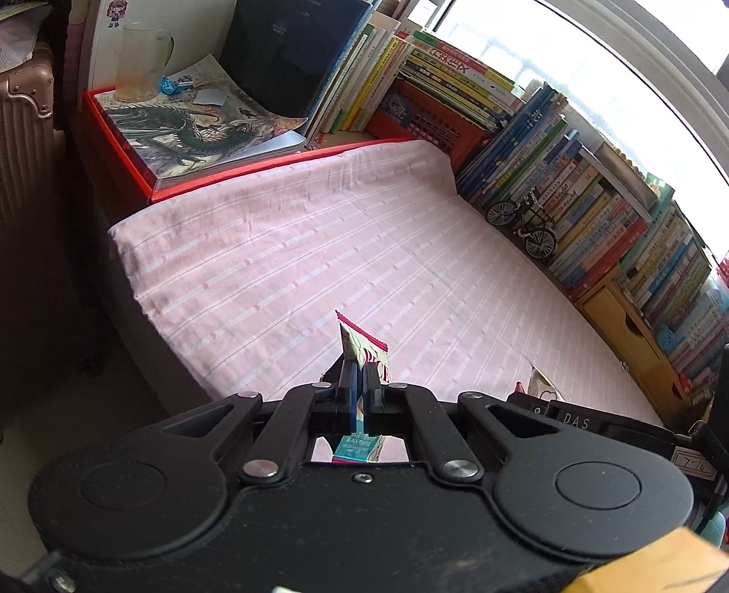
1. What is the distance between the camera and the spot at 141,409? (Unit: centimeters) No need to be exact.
73 cm
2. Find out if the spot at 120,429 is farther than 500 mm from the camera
Yes
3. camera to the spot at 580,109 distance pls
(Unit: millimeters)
666 mm
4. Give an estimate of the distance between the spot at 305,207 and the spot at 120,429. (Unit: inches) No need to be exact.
31 in
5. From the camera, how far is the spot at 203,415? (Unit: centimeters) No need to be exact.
8 cm
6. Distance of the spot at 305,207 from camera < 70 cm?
Yes
